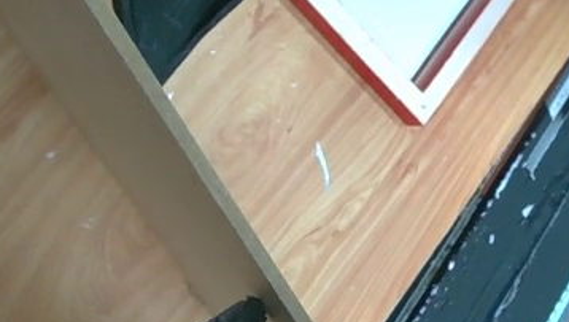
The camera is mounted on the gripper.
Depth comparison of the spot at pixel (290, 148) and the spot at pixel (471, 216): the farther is the spot at pixel (471, 216).
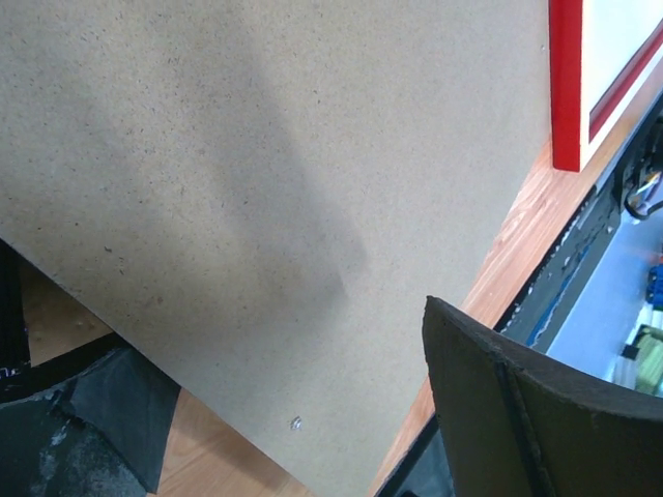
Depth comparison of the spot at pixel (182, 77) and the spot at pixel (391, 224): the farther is the spot at pixel (391, 224).
